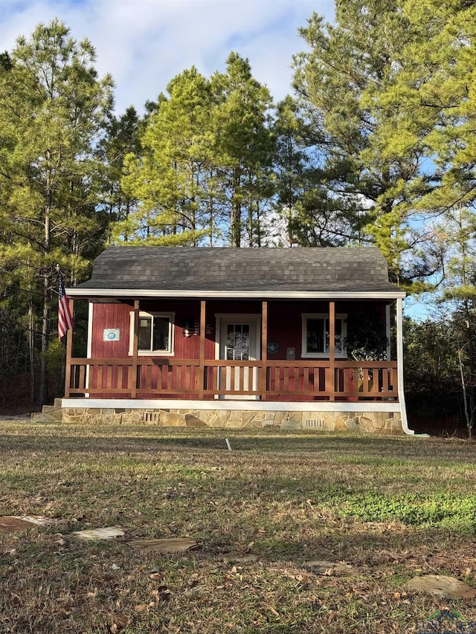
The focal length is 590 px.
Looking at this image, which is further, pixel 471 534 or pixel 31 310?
pixel 31 310

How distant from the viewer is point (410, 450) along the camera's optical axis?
895 centimetres

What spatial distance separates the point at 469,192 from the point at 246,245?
10.4m

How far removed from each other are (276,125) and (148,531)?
21.0 meters

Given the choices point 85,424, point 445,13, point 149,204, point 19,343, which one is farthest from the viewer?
point 19,343

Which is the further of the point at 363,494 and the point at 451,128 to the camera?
the point at 451,128

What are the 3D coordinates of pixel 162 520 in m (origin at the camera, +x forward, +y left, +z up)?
(4.27, 0.54, -1.47)

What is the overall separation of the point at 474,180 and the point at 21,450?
13.5m

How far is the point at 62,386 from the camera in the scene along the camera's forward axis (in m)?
21.5

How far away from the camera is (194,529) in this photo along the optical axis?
407cm

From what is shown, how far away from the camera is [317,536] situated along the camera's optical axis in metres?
3.95

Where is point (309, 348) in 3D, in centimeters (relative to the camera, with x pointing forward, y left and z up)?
(1484, -179, -80)

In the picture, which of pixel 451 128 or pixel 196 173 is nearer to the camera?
pixel 451 128

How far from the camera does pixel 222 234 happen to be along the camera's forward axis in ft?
77.0

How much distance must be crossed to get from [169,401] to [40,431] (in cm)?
328

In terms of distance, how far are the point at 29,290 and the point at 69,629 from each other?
1934 cm

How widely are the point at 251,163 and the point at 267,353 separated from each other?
9888 millimetres

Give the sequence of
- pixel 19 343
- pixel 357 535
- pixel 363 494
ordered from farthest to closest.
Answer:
pixel 19 343 → pixel 363 494 → pixel 357 535

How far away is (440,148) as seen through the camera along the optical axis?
1526 centimetres

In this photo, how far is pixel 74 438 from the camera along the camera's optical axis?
929cm

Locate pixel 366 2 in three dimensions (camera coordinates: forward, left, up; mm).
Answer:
(21500, -4646, 11393)

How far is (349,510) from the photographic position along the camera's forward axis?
460 cm

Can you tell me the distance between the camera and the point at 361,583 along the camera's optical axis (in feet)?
10.1
